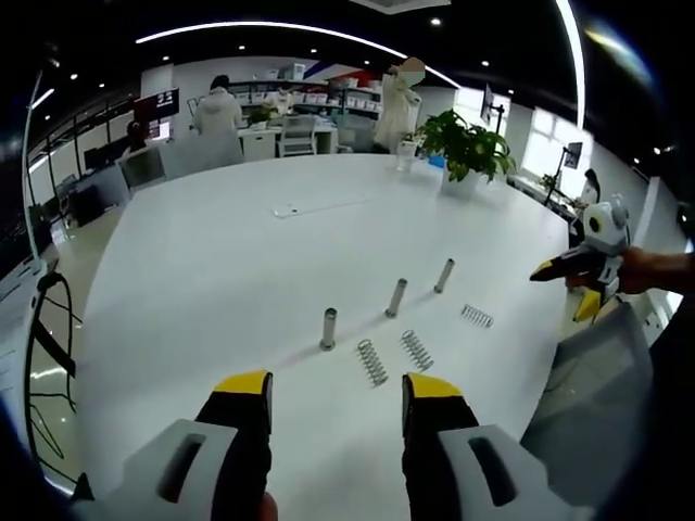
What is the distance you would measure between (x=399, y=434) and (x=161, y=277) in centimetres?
40.9

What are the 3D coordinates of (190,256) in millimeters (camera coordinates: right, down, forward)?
(-274, -26, 352)

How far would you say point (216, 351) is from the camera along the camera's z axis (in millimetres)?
225

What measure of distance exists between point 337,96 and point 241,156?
332.3 centimetres

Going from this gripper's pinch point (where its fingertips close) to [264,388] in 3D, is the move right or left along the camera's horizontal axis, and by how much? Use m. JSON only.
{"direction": "left", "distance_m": 0.036}

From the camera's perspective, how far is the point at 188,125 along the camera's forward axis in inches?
140.50

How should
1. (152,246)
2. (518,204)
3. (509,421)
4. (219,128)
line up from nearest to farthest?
1. (509,421)
2. (152,246)
3. (518,204)
4. (219,128)

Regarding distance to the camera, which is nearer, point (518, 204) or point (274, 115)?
point (518, 204)

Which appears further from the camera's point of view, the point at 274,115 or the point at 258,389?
the point at 274,115

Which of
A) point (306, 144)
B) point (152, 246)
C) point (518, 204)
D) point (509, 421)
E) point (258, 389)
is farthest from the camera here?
point (306, 144)

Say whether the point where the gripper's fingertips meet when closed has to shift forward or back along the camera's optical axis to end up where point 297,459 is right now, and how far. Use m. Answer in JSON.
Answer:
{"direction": "forward", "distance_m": 0.033}

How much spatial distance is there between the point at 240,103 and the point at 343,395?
5748 mm

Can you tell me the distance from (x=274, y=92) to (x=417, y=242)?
4.663m

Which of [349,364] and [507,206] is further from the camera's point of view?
[507,206]

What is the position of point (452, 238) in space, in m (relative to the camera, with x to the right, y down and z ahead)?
(0.261, -0.077, 0.493)

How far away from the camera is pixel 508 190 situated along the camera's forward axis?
1.249 meters

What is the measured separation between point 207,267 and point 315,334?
0.714ft

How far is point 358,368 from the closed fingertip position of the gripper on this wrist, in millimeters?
127

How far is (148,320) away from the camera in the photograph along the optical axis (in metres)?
0.233

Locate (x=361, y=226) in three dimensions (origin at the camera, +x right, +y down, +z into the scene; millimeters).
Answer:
(42, -95, 484)

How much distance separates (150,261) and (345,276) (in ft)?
1.233

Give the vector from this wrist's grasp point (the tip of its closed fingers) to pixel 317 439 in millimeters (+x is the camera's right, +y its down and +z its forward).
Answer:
(-25, 95, 52)

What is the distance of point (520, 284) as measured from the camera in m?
0.380

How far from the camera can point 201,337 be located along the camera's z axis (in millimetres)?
235

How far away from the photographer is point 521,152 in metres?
3.512

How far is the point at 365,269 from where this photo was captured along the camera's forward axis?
0.369 meters

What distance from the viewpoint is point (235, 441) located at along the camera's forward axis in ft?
0.167
